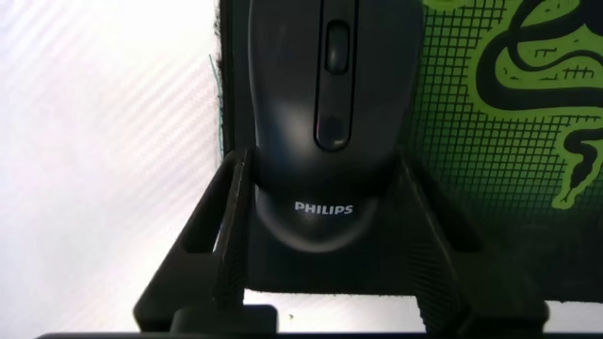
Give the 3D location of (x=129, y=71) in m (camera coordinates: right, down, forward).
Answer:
(-0.070, -0.041, 0.127)

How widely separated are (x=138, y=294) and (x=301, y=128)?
0.446 feet

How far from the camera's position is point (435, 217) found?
0.086 meters

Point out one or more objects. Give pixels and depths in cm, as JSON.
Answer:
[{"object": "mouse", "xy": [329, 112], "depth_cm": 9.5}, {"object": "green snake emblem", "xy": [545, 85], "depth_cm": 12.6}]

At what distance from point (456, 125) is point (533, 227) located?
0.225ft

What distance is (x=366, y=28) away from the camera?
90mm

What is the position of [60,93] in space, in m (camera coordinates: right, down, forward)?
(-0.102, -0.032, 0.130)

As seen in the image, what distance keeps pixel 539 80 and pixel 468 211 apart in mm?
64

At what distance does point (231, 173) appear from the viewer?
0.363 ft

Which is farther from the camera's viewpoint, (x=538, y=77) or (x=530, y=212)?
(x=530, y=212)

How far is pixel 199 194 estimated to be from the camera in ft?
0.475

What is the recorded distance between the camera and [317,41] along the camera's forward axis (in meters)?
0.090

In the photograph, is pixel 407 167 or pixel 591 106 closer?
pixel 407 167

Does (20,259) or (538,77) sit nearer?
(538,77)

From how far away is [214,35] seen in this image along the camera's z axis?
122 millimetres

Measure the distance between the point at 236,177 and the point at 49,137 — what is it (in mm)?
98

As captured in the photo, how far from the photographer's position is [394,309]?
0.166 meters

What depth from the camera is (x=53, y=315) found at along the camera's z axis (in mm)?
168
